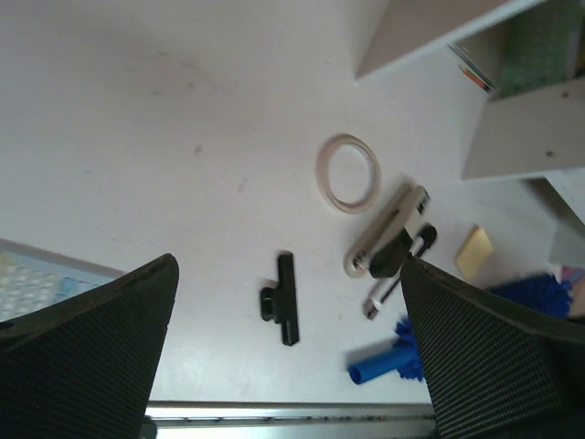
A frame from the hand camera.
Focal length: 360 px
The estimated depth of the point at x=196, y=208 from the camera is 347 millimeters.
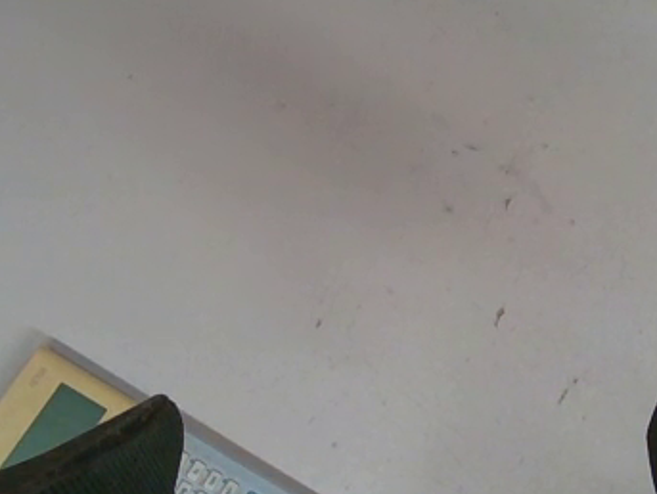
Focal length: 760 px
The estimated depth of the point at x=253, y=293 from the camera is 376 millimeters.
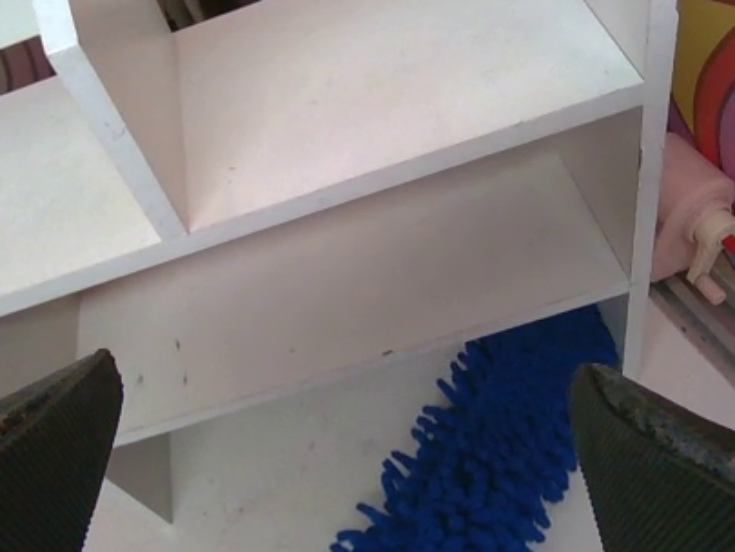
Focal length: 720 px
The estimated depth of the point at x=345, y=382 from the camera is 518 millimeters.
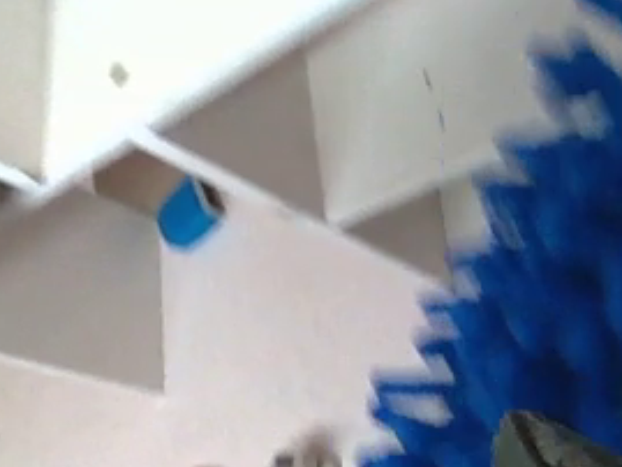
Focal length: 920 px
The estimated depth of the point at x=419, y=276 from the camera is 517 millimeters.
